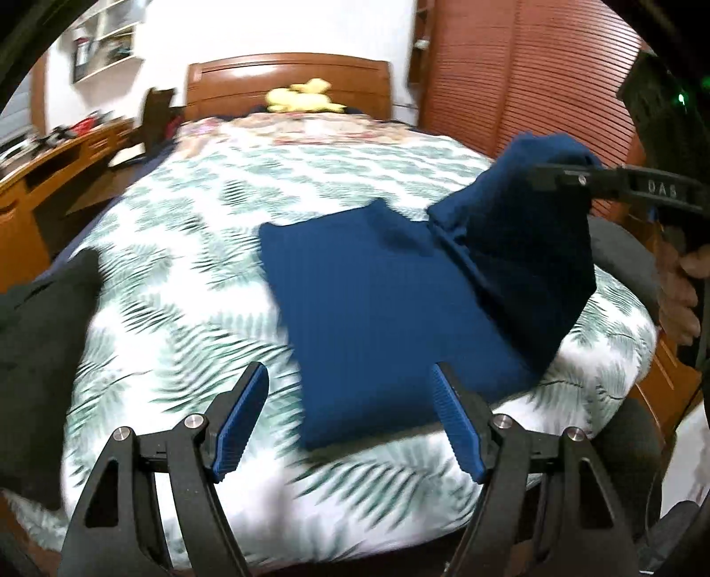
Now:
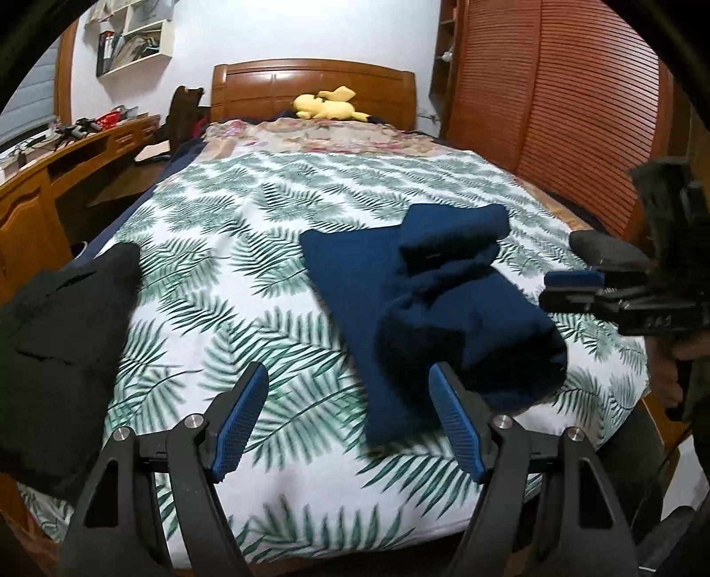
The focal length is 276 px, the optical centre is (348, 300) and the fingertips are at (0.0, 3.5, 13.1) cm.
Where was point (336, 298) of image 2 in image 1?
[287, 291]
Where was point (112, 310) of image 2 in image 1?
[73, 317]
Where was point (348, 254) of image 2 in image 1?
[303, 245]
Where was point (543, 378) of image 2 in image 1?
[519, 371]
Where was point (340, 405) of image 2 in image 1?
[280, 404]
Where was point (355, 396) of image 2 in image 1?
[297, 395]
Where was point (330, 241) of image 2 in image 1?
[287, 232]
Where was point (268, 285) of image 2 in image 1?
[222, 281]
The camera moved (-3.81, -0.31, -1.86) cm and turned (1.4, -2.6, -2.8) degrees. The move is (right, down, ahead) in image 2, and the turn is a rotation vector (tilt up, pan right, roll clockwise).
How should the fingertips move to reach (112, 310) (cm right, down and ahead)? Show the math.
In image 1: (73, 317)
Lens distortion: too large to triangulate
Depth by eye ≈ 20.8 cm
Right of the camera ≈ -24.8 cm
Down from the camera ≈ 1.1 cm
From the fingertips = (right, down, depth) − fingertips = (-24.8, 1.1, 20.8) − (0.0, 3.5, 13.1) = (-24.8, -2.4, 7.7) cm
Is that point where the fingertips would close? no
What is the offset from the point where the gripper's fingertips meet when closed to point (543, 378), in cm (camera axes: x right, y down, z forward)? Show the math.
In image 1: (519, 371)
Lens distortion: too large to triangulate
Depth by eye ≈ 18.9 cm
Right of the camera ≈ 17.0 cm
Down from the camera ≈ 6.8 cm
From the fingertips = (right, down, depth) − fingertips = (17.0, 6.8, 18.9) − (0.0, 3.5, 13.1) = (17.0, 3.3, 5.8) cm
Is that point where the fingertips would close? no
